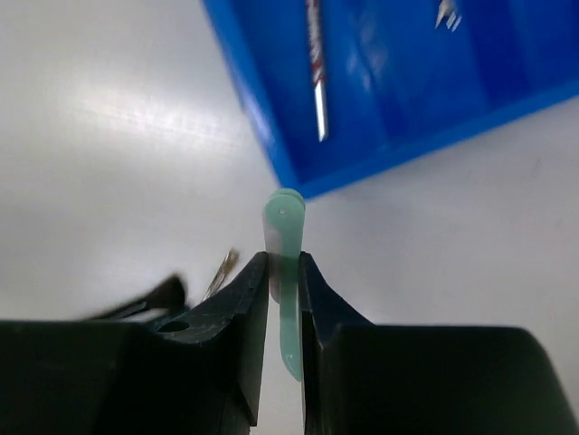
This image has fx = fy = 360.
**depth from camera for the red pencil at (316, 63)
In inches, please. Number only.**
10.4

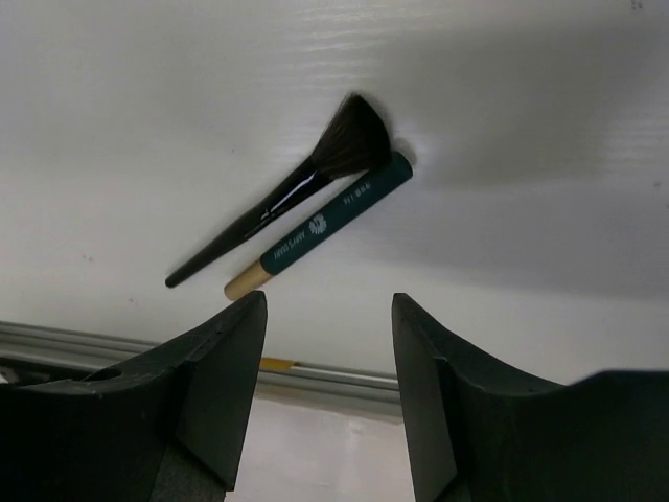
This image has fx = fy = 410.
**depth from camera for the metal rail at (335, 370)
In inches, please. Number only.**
10.8

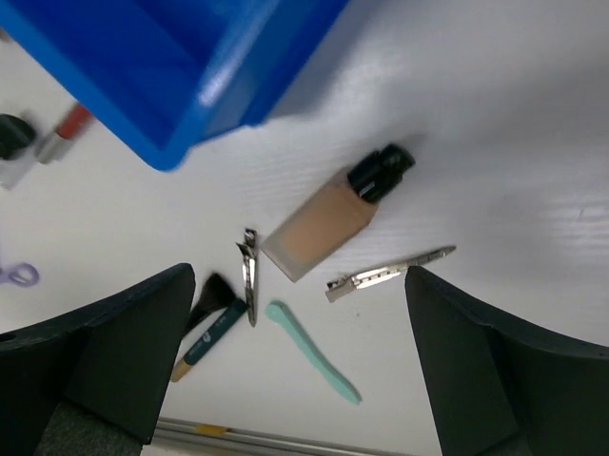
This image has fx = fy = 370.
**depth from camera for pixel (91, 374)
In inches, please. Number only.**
3.2

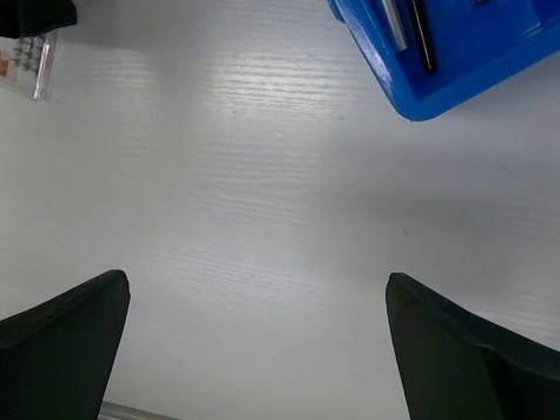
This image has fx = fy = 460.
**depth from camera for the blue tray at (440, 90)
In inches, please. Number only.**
8.3

